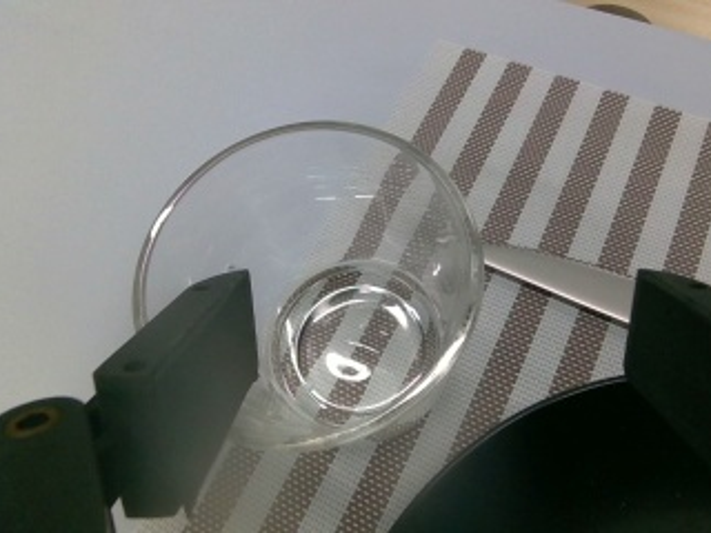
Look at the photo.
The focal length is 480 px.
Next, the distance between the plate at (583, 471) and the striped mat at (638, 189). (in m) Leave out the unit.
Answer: 0.115
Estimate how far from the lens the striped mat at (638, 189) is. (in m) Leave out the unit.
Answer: 0.187
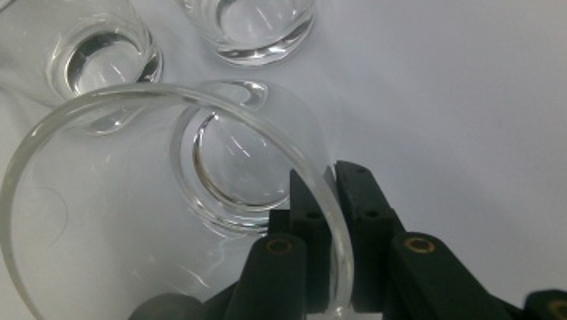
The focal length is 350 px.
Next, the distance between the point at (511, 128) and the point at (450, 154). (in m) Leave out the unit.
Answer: 0.030
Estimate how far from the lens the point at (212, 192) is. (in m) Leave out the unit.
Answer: 0.150
